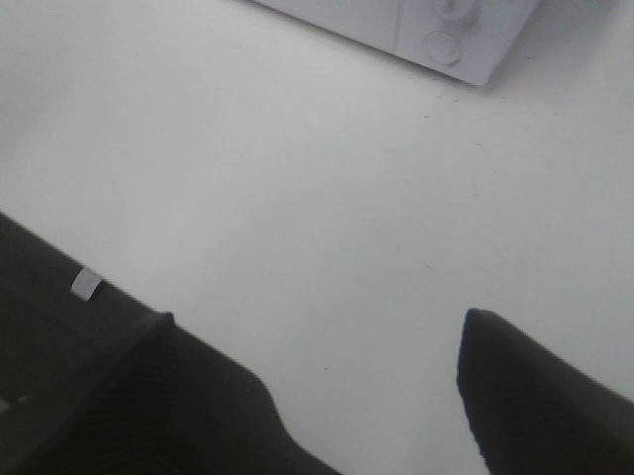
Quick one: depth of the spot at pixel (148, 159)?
0.476 meters
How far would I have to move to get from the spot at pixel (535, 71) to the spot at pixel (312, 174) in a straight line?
0.243 meters
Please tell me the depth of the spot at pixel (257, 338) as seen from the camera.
0.388 meters
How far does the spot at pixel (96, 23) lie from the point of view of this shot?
0.569 meters
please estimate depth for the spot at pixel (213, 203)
0.448 meters
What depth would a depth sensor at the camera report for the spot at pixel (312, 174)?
0.454 meters
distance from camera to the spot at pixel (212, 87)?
0.510 meters
